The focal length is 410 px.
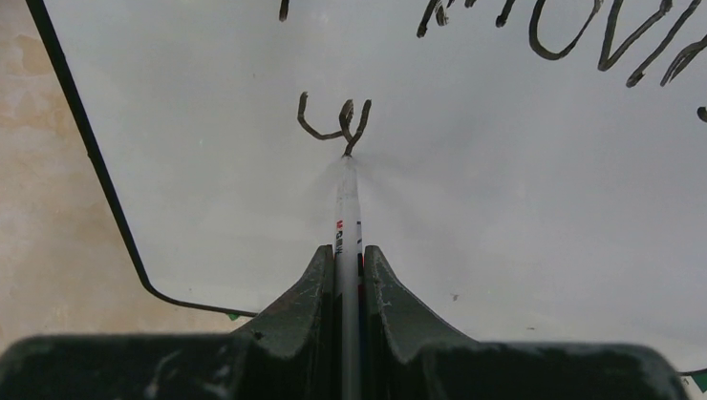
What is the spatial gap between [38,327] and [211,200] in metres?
0.212

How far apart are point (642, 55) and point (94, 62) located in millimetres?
202

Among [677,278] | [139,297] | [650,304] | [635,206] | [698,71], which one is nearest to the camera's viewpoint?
[698,71]

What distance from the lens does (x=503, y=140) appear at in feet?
0.553

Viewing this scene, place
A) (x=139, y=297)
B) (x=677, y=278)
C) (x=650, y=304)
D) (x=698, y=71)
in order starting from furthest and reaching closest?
1. (x=139, y=297)
2. (x=650, y=304)
3. (x=677, y=278)
4. (x=698, y=71)

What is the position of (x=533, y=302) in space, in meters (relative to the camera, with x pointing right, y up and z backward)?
(0.112, -0.064, -0.254)

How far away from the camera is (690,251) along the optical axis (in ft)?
0.679

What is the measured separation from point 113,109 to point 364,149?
10.8cm

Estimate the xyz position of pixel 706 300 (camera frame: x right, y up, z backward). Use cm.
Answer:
(20.9, -5.9, -23.6)

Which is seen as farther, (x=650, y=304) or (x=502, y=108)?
(x=650, y=304)

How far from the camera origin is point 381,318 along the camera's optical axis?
0.261 ft

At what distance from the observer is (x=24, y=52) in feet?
1.011

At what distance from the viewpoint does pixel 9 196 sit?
0.310 m

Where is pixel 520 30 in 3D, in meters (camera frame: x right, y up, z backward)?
(0.056, 0.057, -0.136)

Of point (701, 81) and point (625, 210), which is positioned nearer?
point (701, 81)

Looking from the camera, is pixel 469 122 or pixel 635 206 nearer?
pixel 469 122

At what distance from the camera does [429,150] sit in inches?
6.93

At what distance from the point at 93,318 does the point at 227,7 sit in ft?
0.913

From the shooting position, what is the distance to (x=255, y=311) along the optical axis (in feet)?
0.964

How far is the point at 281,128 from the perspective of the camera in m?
0.175

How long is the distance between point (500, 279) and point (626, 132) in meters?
0.110

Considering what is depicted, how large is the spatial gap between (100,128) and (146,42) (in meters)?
0.054

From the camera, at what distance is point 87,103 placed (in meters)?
0.175
